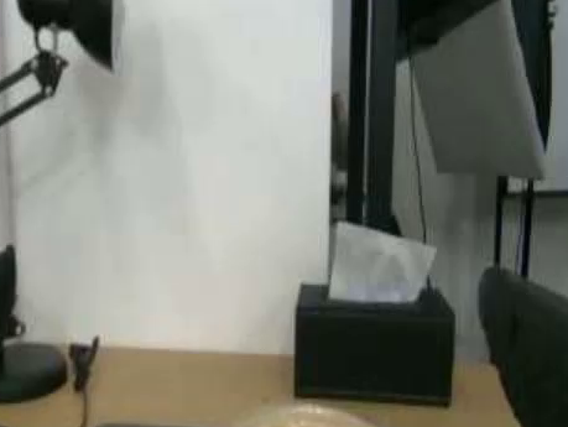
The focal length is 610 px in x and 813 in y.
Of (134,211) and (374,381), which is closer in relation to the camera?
(374,381)

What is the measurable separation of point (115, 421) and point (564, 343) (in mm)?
686

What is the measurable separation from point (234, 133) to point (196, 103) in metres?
0.069

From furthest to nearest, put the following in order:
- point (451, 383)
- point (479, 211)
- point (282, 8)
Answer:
point (479, 211) > point (282, 8) > point (451, 383)

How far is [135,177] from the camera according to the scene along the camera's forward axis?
3.139ft

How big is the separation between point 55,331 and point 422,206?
2.342 m

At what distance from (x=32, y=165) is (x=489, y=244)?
2596 millimetres

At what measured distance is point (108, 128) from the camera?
0.955 metres

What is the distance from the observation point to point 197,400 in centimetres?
78.7

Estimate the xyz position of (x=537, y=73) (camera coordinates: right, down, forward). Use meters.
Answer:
(0.772, -0.319, 2.038)

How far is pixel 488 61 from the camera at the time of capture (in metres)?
1.940

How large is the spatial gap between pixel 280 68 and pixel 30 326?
1.719 feet

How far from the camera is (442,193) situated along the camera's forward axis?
3.145 metres

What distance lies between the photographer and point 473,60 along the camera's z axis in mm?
1991

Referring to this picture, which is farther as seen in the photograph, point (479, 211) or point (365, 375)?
point (479, 211)

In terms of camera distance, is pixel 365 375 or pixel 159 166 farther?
pixel 159 166

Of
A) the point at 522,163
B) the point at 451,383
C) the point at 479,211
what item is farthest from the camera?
the point at 479,211

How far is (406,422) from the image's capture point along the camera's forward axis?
0.744 meters

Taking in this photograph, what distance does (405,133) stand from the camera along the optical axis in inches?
121.40

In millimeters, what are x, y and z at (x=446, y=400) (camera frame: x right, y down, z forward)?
(201, 178, 785)

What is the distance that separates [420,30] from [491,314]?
940 mm

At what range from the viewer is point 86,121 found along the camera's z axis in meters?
0.956

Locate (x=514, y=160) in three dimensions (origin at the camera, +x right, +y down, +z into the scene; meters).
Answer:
(0.696, -0.117, 1.999)
